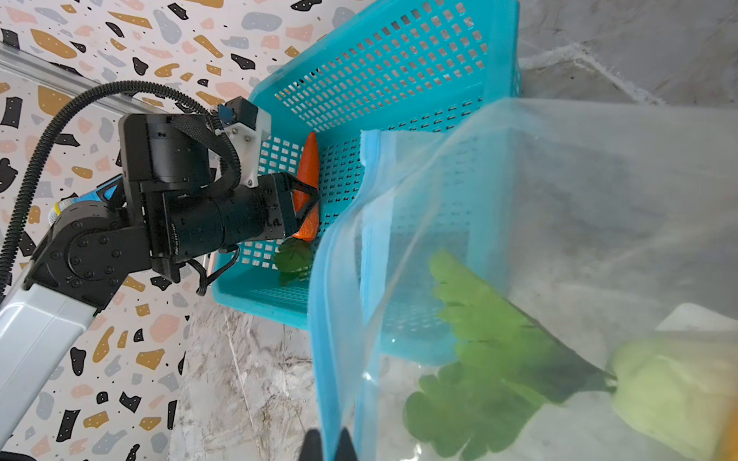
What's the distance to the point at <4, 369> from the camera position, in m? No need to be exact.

0.23 metres

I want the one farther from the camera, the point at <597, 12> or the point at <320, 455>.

The point at <597, 12>

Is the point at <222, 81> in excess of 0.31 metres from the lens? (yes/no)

Yes

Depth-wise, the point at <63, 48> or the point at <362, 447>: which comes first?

The point at <362, 447>

